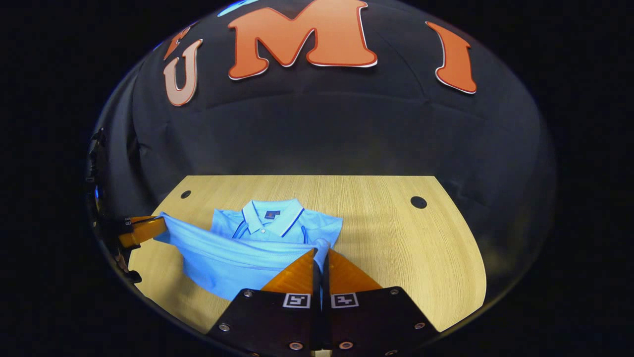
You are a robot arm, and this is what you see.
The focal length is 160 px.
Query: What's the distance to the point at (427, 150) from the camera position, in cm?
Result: 38.1 centimeters
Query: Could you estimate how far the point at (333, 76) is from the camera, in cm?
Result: 26.6 centimeters
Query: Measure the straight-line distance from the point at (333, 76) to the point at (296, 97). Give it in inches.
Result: 4.0 inches
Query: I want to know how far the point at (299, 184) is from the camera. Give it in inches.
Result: 18.9 inches
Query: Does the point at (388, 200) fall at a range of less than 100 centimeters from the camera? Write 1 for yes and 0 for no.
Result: 1
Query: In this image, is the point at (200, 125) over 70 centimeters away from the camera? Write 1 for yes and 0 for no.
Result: 0
